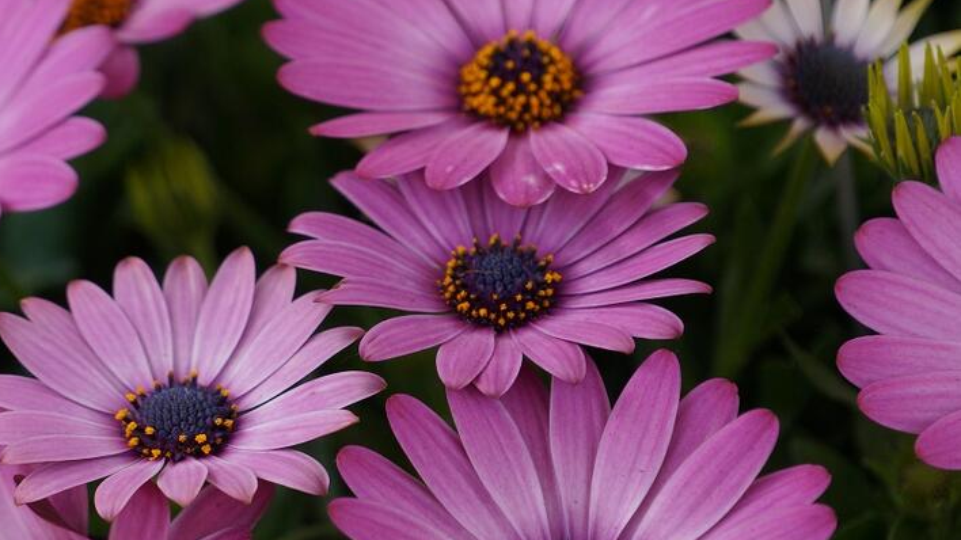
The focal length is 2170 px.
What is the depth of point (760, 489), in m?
0.241
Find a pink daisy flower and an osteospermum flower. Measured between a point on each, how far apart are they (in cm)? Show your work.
Pink daisy flower: pixel (502, 273), depth ≈ 25.8 cm
Osteospermum flower: pixel (582, 539), depth ≈ 25.4 cm
Difference across the image ≈ 3.3 cm
Depth difference = 25.8 − 25.4 = 0.4 cm
Total distance = √(difference across the image² + depth difference²) = √(3.3² + 0.4²) = 3.3 cm
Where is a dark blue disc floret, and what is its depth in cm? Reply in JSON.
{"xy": [178, 419], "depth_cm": 25.2}
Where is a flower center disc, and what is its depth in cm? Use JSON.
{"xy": [519, 82], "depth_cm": 28.2}
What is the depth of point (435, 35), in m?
0.296
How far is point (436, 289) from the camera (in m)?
0.264
